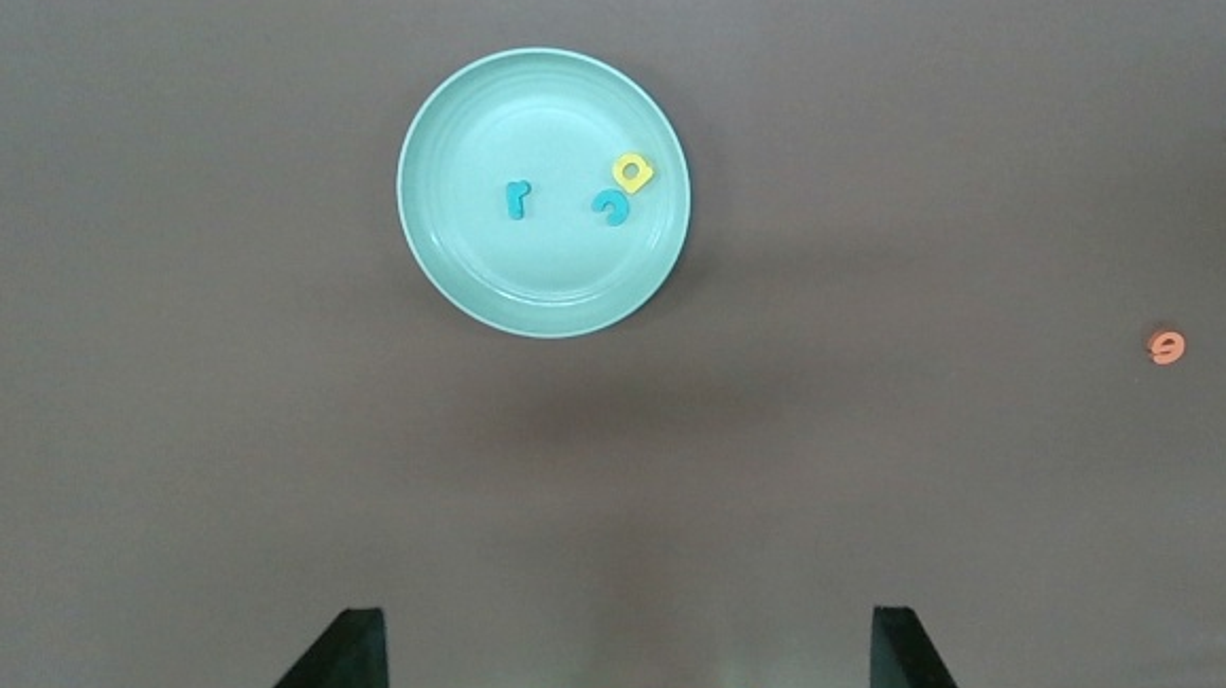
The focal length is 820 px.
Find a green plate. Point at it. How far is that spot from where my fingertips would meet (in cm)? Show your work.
Where the fingertips would meet: pixel (632, 624), depth ≈ 16.4 cm
Green plate: pixel (562, 257), depth ≈ 59.0 cm
Forward = object depth − fingertip depth = 59.0 − 16.4 = 42.6 cm
Right of the fingertips ≈ -7.7 cm
Down from the fingertips ≈ -10.3 cm
Straight-line distance = √(forward² + right² + down²) = √(42.6² + (-7.7)² + (-10.3)²) = 44.5 cm
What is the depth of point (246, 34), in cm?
54.3
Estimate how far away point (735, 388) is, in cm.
63.1
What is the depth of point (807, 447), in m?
0.648
